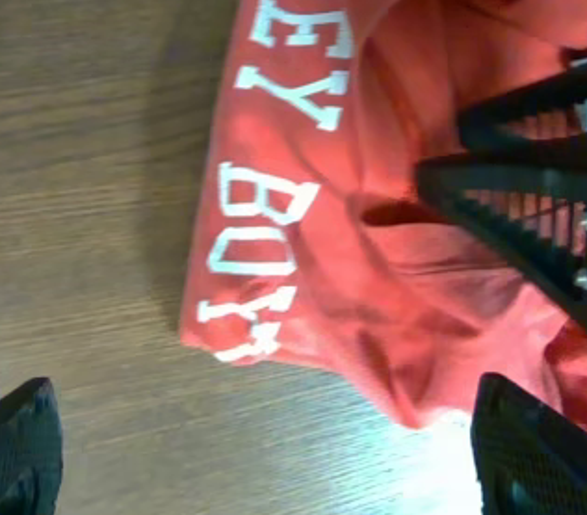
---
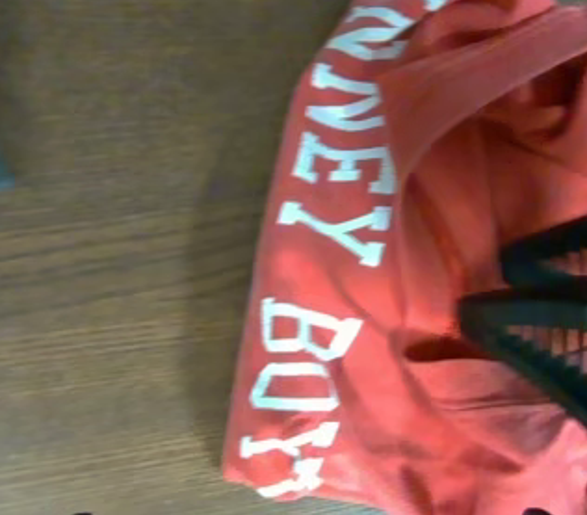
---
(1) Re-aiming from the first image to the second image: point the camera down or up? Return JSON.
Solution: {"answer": "up"}
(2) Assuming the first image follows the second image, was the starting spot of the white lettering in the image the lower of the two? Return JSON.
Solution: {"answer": "yes"}
